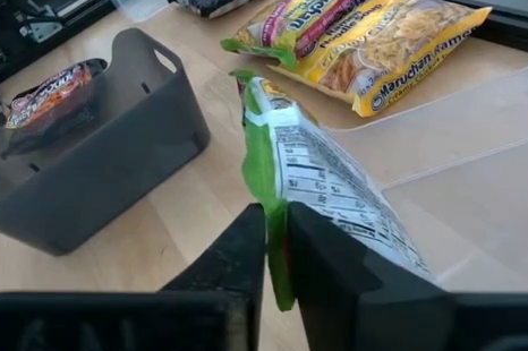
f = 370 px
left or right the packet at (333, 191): Right.
